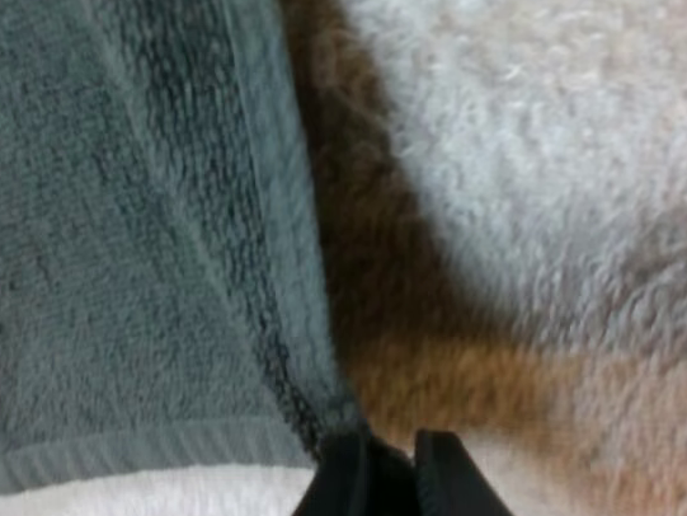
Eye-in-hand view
Measured from the camera, the point at column 499, row 472 is 6.2 inches away.
Seen from the camera, the point at column 592, row 496 lies at a depth of 5.9 inches.
Measured in 3D, the distance from the point at column 178, row 108 to the point at column 592, row 496 is 4.2 inches.
Of the point at column 258, row 478 and the point at column 178, row 108, the one with the larger depth is the point at column 258, row 478.
Relative to the camera, the point at column 414, row 107 sits at a depth of 5.8 inches.
The distance between the lens and the point at column 455, row 333 is 6.0 inches.
Seen from the camera, the point at column 238, row 434 lies at a depth of 6.3 inches.
Straight-line distance, the point at column 258, row 478 to the point at column 238, row 434: 0.5 inches.
